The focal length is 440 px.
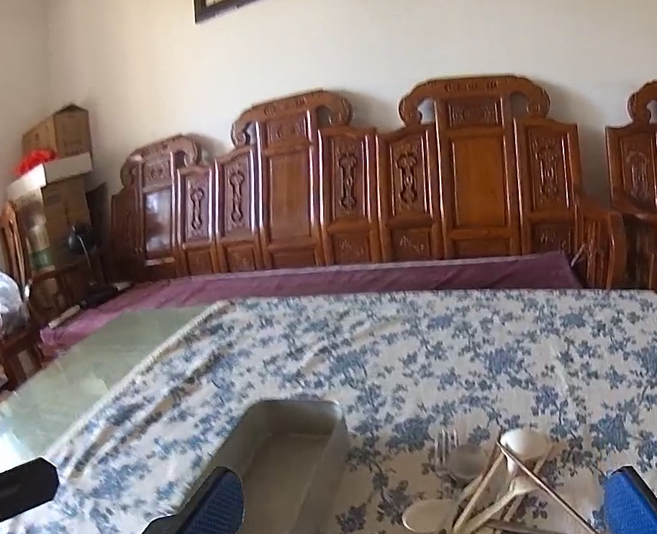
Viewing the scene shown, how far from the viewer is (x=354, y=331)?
0.768 meters

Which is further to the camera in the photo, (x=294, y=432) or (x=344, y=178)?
(x=344, y=178)

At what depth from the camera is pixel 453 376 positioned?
0.569m

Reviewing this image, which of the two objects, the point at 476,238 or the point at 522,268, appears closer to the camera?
the point at 522,268

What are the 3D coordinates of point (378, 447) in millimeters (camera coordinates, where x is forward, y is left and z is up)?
(462, -52, -200)

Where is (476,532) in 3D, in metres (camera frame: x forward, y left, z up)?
(0.310, -0.118, -0.222)

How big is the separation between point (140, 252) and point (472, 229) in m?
1.535

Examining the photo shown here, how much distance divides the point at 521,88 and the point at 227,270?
52.45 inches

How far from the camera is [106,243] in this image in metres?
2.129

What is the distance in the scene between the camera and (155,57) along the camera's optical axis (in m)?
1.881

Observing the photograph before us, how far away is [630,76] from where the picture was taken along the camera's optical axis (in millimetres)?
1202

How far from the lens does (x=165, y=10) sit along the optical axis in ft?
5.893

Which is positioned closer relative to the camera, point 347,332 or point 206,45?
point 347,332

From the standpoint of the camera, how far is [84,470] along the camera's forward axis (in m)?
0.510

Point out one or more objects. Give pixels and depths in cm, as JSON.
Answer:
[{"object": "blue-flowered tablecloth", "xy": [499, 368], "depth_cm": 56.6}, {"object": "grey metal tray", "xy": [291, 476], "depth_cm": 43.7}]

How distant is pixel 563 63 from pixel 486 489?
148.0cm

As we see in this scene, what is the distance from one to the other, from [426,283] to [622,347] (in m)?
0.748

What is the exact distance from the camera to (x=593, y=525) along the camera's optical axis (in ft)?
0.925
